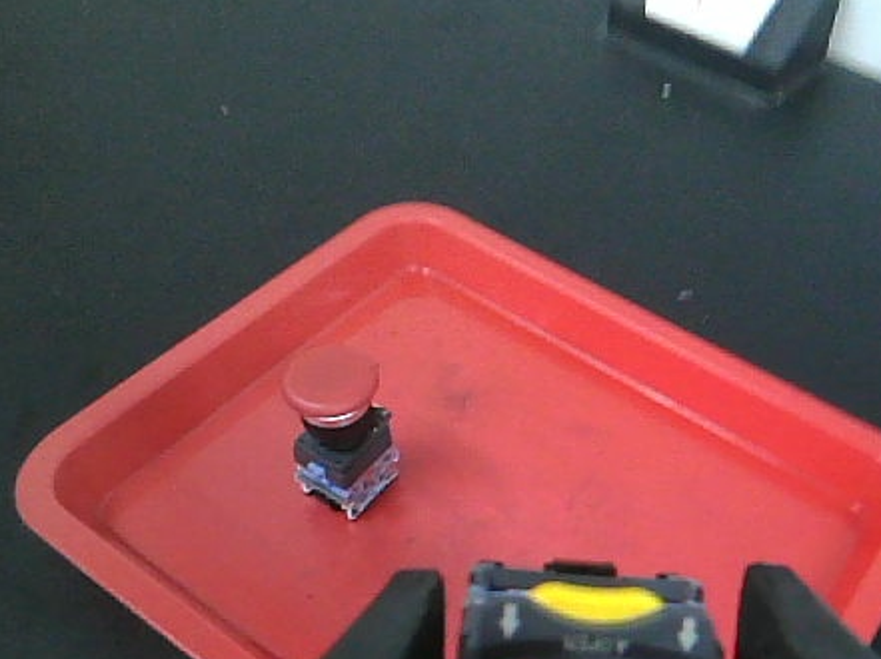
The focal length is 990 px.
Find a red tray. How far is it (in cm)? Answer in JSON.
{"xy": [566, 426], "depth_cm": 49.0}
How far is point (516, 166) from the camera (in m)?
0.633
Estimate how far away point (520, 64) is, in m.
0.715
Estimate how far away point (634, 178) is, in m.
0.635
